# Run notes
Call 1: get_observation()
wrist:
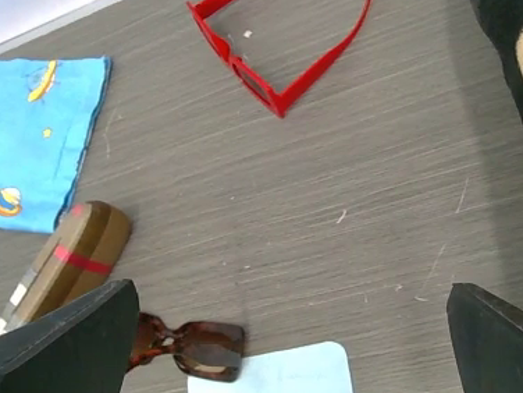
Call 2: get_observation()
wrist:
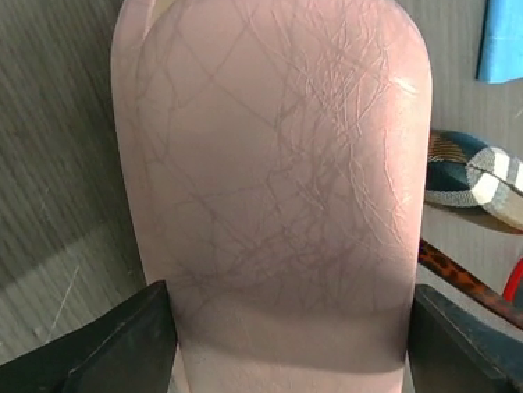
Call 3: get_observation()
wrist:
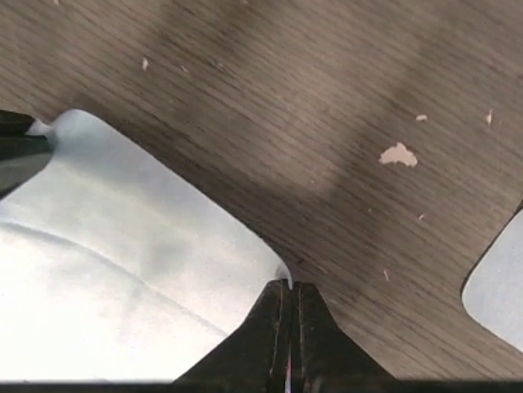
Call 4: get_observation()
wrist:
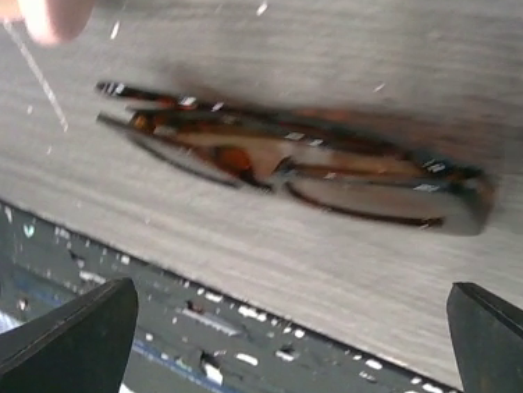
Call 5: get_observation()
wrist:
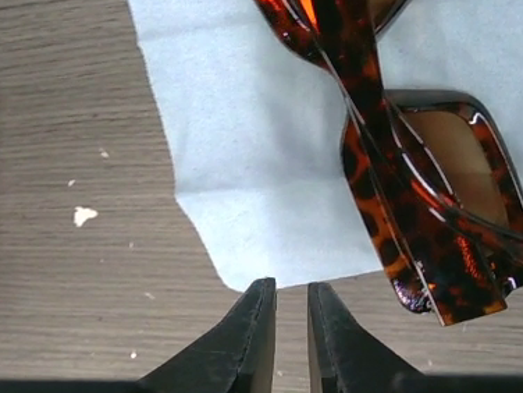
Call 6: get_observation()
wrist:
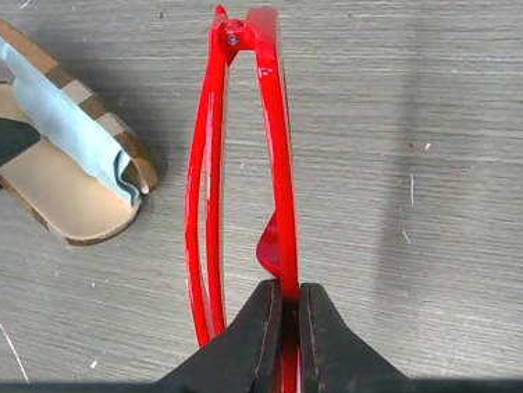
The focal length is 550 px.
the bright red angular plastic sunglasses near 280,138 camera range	11.2 cm
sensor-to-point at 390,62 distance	30.4 cm
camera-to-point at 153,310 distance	37.2 cm
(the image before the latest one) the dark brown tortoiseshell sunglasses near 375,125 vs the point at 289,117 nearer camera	The dark brown tortoiseshell sunglasses near 375,125
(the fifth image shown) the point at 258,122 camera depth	16.5 cm
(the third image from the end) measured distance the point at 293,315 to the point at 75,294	17.9 cm
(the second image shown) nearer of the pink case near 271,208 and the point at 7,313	The pink case near 271,208
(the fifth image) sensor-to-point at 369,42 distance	12.5 cm
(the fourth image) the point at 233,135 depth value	19.5 cm
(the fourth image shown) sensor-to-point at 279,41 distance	18.9 cm
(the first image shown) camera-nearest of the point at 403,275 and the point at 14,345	The point at 14,345
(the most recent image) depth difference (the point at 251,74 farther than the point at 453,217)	5.3 cm
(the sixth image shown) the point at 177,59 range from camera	36.4 cm
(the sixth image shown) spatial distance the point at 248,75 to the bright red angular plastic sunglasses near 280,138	23.8 cm
